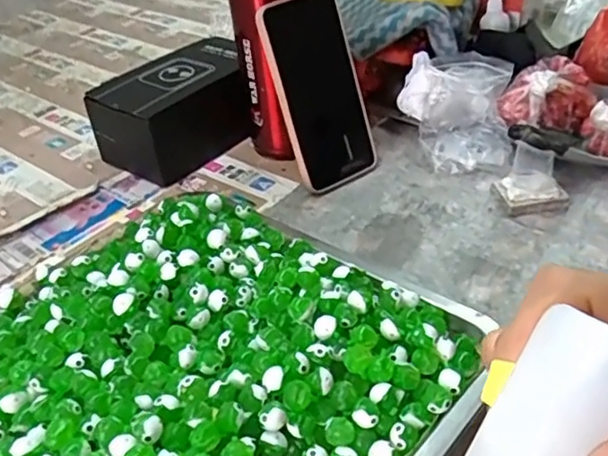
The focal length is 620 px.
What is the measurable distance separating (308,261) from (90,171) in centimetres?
30.5

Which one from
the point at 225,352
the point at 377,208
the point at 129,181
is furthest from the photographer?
the point at 129,181

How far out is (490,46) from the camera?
64.1 centimetres

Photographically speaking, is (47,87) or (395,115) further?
(47,87)

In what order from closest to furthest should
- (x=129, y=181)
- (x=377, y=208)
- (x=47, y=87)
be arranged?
(x=377, y=208) < (x=129, y=181) < (x=47, y=87)

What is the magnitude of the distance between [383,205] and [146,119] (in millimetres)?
220

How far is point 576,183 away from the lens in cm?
52.1

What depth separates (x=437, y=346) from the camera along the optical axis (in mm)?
363

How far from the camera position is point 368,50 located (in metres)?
0.61

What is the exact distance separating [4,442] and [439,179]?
385 millimetres

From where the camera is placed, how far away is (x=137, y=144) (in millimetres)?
572

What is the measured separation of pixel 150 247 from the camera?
43.4 cm

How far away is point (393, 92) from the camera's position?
0.64m

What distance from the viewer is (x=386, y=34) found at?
1.954 ft

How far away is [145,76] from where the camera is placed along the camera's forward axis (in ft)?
1.98

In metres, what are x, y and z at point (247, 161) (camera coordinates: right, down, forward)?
(-0.056, -0.066, 0.610)

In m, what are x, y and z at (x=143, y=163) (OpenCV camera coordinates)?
(-0.152, -0.061, 0.585)

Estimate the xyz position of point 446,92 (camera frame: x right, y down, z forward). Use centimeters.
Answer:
(12.9, -12.3, 56.1)

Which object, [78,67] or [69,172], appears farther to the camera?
[78,67]

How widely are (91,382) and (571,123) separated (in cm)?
46.1

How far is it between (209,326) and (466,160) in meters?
0.29

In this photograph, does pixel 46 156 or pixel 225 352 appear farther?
pixel 46 156

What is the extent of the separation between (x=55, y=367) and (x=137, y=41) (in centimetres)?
64.2
